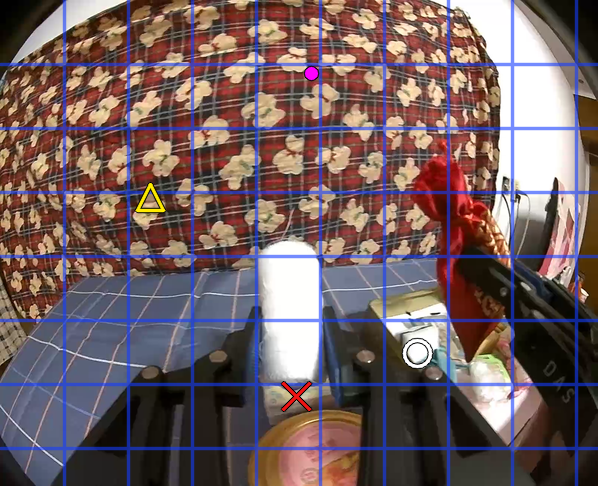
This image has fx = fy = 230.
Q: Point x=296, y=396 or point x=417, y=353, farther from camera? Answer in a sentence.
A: Of point x=296, y=396 and point x=417, y=353, the one sitting further away is point x=417, y=353.
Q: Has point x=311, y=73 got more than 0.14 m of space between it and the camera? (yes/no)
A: yes
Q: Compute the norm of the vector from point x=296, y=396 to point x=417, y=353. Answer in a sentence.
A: The segment joining point x=296, y=396 and point x=417, y=353 has a length of 0.143 m.
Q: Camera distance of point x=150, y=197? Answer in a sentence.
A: In this image, the depth of point x=150, y=197 is roughly 0.376 m.
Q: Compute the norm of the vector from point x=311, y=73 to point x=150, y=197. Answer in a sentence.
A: As the crow flies, point x=311, y=73 to point x=150, y=197 is 0.393 m.
